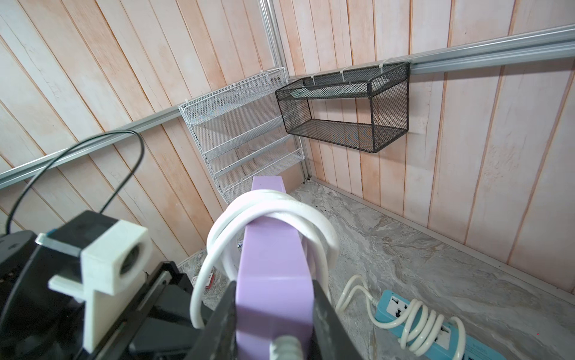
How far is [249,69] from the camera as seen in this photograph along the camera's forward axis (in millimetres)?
714

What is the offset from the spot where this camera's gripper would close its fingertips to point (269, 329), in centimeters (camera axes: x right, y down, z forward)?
(-0.3, 0.5, -1.7)

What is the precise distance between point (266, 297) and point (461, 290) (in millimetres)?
503

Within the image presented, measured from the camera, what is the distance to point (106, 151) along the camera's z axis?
1.906ft

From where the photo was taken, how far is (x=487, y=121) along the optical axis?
0.362 metres

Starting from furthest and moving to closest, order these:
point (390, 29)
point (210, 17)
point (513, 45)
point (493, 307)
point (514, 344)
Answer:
point (210, 17) → point (390, 29) → point (493, 307) → point (514, 344) → point (513, 45)

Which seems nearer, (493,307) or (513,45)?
(513,45)

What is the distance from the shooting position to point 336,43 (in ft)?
1.786

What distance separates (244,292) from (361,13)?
584mm

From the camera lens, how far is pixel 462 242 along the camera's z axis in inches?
19.05

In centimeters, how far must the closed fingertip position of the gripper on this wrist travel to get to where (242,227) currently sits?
3.7

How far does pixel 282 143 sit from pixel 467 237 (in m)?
0.553

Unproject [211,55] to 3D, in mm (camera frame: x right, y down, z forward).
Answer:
(-206, -365, 646)

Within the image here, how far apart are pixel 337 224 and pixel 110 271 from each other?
594mm

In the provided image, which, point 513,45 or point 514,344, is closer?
point 513,45

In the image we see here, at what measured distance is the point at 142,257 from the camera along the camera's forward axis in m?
0.129

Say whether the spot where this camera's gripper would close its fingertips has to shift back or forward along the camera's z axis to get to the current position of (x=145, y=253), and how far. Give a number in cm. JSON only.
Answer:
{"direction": "forward", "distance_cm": 3.6}

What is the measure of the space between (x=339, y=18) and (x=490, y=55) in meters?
0.334

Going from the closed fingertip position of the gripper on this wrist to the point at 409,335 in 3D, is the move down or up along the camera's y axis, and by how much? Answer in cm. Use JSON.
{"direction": "down", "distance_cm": 18.2}

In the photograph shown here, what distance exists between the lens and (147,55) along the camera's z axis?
0.567m

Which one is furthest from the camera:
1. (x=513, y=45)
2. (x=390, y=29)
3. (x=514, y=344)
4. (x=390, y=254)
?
(x=390, y=254)

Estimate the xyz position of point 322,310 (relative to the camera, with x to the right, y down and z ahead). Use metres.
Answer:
(0.017, 0.045, 0.073)

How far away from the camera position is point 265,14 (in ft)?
2.222

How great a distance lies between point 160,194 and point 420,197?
786 millimetres

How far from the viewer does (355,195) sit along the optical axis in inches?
29.18

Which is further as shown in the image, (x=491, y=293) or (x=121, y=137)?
(x=121, y=137)

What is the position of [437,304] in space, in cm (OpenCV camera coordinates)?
(31.1, 22.5, 38.4)
